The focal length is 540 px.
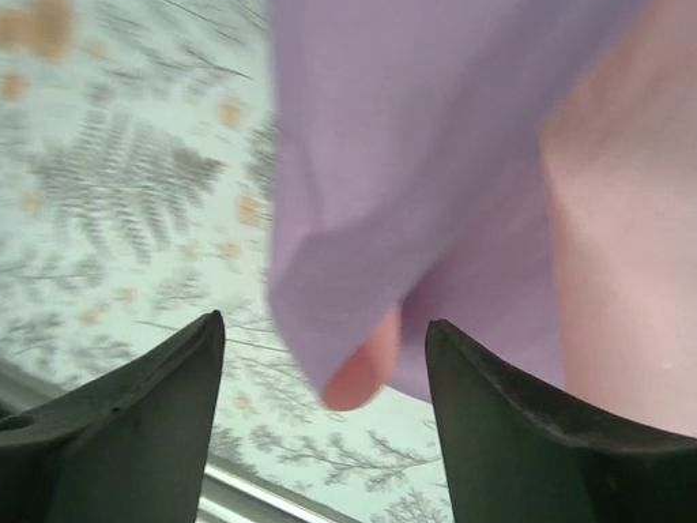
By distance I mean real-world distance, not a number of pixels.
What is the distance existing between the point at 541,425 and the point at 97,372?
0.370 metres

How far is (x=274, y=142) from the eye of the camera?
11.92 inches

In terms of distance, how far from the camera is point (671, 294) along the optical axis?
0.805ft

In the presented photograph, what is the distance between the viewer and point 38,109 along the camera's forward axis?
362 millimetres

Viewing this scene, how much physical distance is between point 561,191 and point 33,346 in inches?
15.01

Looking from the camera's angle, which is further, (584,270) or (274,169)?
(274,169)

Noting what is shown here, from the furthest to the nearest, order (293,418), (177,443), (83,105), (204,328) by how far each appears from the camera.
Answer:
(83,105) > (293,418) > (204,328) > (177,443)

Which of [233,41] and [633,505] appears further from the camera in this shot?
[233,41]

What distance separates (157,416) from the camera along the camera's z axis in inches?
3.53

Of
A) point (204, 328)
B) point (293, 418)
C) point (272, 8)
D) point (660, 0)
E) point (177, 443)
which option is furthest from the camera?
point (293, 418)

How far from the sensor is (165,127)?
12.91 inches

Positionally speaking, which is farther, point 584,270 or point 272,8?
point 272,8

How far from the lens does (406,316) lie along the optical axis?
0.284 m

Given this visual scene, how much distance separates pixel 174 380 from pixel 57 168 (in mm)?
325

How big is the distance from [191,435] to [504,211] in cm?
19.8

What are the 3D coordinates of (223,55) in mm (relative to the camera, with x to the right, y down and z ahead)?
(-72, -120, 307)

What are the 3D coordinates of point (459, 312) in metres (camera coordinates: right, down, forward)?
(0.057, 0.026, 0.278)

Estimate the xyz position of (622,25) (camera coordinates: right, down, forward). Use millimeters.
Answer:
(120, -104, 237)

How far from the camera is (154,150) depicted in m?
0.332

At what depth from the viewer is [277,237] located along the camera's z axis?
0.307 meters

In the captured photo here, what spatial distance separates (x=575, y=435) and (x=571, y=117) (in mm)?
213

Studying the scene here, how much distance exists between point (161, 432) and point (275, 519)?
28.3 centimetres

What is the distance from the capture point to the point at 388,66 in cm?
27.5
